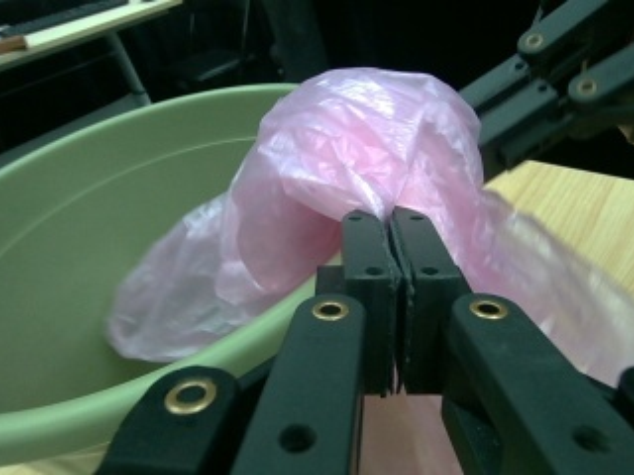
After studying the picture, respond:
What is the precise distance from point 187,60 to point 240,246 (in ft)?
7.150

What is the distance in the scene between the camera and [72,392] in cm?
21.3

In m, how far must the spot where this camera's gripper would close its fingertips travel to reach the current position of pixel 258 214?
0.053

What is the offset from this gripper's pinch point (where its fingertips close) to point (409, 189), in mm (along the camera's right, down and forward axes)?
(9, -22, 12)

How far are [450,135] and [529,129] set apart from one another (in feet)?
0.101

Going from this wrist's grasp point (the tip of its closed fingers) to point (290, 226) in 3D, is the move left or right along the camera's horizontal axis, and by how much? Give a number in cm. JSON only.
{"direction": "left", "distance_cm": 2.7}

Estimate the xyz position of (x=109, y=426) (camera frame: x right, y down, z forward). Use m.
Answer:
(-0.047, 0.043, 0.101)

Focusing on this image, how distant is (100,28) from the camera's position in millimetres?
1448

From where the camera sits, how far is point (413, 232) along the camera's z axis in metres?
0.098

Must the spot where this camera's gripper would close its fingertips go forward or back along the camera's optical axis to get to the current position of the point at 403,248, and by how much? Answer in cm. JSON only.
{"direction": "back", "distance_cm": 1.9}

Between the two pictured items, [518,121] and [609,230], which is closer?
[518,121]

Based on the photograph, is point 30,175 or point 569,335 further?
point 569,335

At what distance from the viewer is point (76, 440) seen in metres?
0.101

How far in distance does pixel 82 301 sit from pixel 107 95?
1.995 meters

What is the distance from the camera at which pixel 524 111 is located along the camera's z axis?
0.129 meters

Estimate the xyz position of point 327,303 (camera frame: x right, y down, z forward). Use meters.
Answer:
(0.002, 0.012, 0.075)

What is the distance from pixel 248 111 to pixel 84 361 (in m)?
0.166

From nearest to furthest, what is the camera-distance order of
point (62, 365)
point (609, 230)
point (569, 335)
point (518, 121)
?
point (518, 121) → point (62, 365) → point (569, 335) → point (609, 230)

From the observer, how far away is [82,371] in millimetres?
228

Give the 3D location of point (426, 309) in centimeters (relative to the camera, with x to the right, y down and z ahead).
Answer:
(2.1, 1.4, 8.1)

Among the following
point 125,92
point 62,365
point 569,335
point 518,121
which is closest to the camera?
point 518,121

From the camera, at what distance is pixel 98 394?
0.341ft

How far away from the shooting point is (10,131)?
1.796m

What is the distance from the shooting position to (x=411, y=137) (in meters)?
0.128

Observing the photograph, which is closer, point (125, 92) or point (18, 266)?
point (18, 266)

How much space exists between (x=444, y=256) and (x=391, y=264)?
0.44 inches

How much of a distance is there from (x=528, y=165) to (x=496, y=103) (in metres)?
0.371
